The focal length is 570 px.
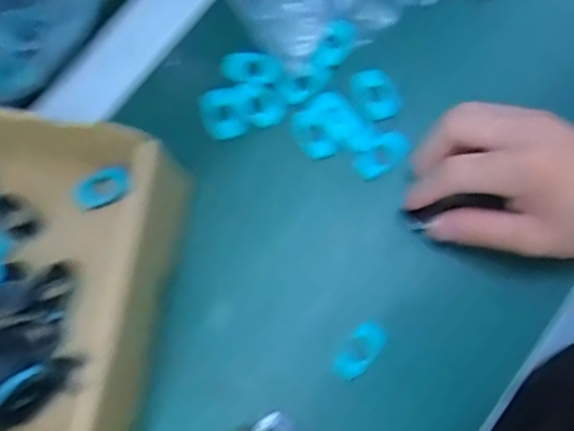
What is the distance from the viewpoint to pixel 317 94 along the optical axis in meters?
0.354

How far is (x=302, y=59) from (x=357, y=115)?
49 millimetres

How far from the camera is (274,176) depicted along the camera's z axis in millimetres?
353

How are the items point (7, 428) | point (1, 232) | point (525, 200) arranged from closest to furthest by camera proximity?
point (525, 200)
point (7, 428)
point (1, 232)

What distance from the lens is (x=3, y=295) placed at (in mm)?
332

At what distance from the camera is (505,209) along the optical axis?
0.979 feet

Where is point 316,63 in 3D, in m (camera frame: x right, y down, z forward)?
(0.019, -0.097, 0.362)

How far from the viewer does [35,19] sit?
0.360 meters

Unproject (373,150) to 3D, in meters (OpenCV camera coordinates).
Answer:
(0.054, -0.041, 0.350)

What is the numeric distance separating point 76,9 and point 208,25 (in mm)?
84

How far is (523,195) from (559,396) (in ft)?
0.613

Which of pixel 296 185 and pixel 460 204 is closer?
pixel 460 204

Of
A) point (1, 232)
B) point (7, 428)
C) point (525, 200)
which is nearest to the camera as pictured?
point (525, 200)

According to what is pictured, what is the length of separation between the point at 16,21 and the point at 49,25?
18 millimetres

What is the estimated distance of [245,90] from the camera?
1.180 feet

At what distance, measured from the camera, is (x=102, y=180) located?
0.350 metres

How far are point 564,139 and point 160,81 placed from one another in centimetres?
24.5

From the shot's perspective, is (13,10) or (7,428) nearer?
(7,428)

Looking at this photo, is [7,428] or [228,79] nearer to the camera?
[7,428]

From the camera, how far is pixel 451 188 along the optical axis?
299mm

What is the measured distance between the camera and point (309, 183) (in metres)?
0.350

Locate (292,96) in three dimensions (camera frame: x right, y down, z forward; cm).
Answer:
(0.4, -7.4, 35.5)

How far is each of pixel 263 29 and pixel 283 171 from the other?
0.290 ft
